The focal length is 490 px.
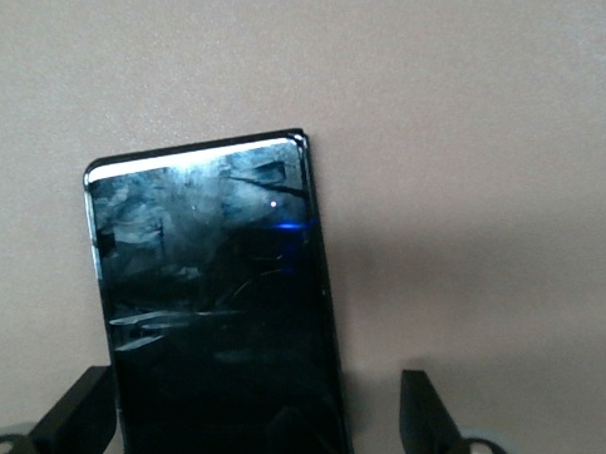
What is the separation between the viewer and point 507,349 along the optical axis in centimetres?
16.3

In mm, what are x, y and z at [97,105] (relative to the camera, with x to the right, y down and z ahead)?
(-68, -40, 156)

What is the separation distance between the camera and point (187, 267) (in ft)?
0.49

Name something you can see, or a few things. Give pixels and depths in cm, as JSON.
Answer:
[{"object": "long slim black phone", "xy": [218, 316], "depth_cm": 15.1}]

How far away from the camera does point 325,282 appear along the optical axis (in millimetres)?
152

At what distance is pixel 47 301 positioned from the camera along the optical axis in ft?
0.53

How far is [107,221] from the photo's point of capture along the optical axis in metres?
0.15

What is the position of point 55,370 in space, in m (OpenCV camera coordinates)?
(-0.083, 0.048, 0.162)

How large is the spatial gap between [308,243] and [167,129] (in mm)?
59

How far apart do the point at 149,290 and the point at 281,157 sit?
0.189 ft

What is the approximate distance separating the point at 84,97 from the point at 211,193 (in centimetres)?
5.5

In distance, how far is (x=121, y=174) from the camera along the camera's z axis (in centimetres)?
14.8

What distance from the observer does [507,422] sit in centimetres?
16.5

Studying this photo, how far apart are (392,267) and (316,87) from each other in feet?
0.21

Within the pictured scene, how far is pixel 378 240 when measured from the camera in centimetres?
16.0
